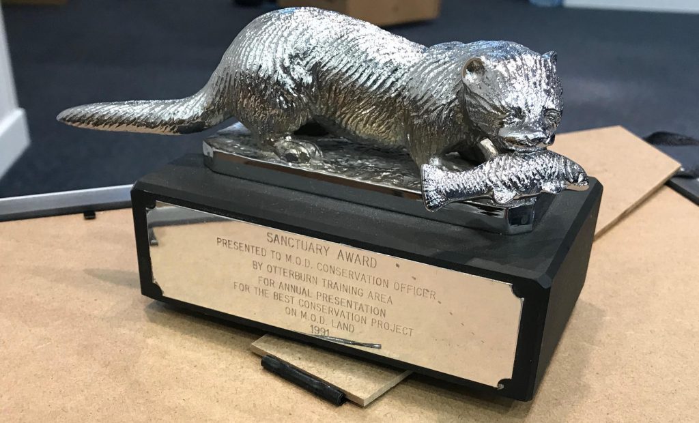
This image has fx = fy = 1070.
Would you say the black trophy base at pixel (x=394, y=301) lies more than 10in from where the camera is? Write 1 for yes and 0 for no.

1

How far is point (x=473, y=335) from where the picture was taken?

42.1cm

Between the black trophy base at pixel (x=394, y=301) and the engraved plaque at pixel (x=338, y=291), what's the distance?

2.6cm

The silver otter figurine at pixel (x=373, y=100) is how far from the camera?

45.3cm

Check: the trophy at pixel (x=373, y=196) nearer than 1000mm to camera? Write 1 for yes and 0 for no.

1

